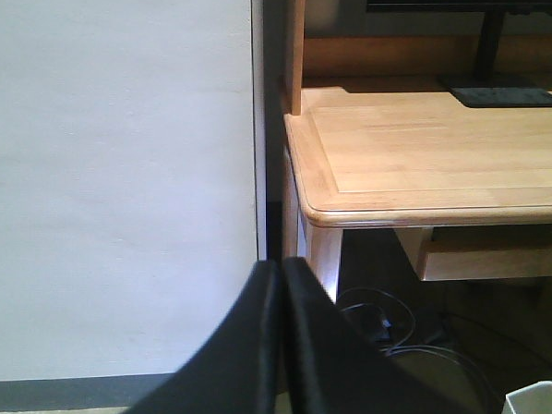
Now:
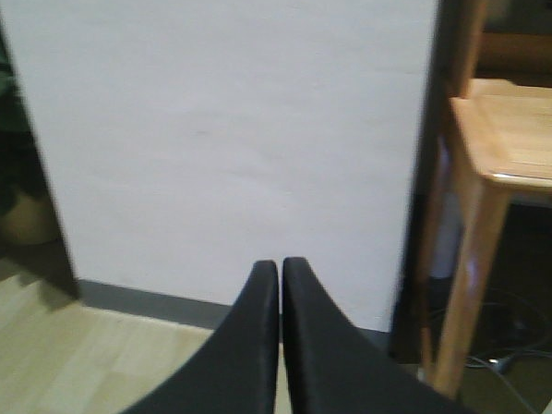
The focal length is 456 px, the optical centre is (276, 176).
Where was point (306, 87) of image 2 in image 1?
[117, 114]
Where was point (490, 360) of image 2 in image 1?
hidden
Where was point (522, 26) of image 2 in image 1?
[350, 30]
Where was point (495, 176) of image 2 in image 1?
[322, 214]
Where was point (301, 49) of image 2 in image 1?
[102, 70]
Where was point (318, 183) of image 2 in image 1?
[153, 221]
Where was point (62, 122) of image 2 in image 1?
out of view
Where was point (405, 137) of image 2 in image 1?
[242, 160]
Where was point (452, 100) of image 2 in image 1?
[286, 117]
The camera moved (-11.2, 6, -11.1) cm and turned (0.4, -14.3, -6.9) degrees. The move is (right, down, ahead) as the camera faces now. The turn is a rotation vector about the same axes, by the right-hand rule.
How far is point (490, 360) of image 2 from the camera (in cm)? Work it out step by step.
In image 1: hidden, so can't triangulate
Depth ~ 124.1 cm
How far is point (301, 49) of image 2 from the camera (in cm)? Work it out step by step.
In image 1: (102, 70)
Lens distortion: small
Corrected for the turn = (102, 70) rotated by (-0.4, 14.3, 6.9) degrees = (236, 67)
Disparity in x = 236 - 301 = -65 px
Pixels from centre = 236 - 276 = -40 px
Depth = (focal length * move right - pixels from centre * move ahead) / disparity = (456 * (-11.2) - (-40) * (-11.1)) / (-65) = (-5107.2 - 444) / (-65) = -5551.2 / (-65) = 85.4 cm
